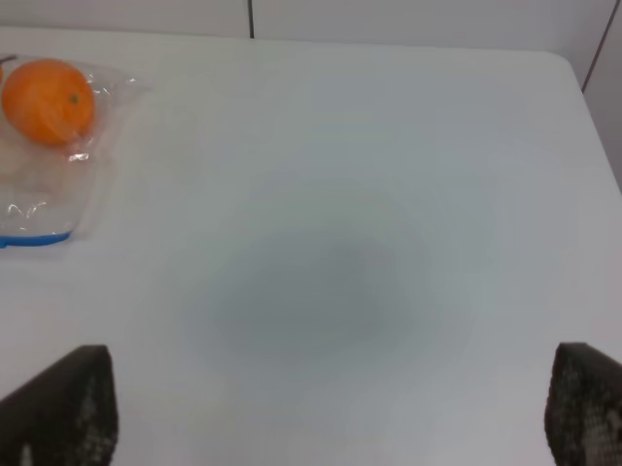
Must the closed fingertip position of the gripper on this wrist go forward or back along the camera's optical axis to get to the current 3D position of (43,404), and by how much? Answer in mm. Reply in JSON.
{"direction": "back", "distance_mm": 27}

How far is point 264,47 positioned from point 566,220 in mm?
380

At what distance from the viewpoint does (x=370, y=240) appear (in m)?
0.47

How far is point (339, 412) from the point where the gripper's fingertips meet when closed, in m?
0.27

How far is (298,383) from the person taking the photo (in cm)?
38.7

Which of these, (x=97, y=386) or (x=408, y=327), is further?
(x=408, y=327)

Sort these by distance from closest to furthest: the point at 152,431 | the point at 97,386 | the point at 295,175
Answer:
the point at 97,386, the point at 152,431, the point at 295,175

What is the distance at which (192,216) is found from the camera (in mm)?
493

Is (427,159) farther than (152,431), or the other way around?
(427,159)

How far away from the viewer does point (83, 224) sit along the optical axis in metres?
0.49

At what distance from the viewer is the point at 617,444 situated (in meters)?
0.10

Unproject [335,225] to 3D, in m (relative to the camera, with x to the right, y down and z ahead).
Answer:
(0.022, -0.009, 0.482)

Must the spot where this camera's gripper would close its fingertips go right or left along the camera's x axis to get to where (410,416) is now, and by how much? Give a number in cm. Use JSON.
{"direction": "right", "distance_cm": 5.9}

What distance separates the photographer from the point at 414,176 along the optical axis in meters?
0.52

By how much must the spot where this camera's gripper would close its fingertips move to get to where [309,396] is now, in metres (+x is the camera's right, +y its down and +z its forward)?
(-0.004, 0.073, 0.262)

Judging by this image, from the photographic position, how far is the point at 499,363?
1.296 feet

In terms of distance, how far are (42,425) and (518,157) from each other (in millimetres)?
512

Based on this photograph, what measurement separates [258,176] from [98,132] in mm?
170

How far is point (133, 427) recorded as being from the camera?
1.221 ft

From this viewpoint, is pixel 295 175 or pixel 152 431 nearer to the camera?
pixel 152 431

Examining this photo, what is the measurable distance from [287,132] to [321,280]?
7.20 inches

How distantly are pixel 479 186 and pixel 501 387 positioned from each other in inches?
7.56

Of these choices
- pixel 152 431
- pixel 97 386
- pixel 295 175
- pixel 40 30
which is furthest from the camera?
pixel 40 30

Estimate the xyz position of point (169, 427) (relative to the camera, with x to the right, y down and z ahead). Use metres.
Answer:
(-0.088, 0.120, 0.371)

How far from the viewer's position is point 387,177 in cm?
52.0

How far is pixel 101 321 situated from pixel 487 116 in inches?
15.77

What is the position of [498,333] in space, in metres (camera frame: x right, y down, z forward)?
(0.132, 0.067, 0.410)
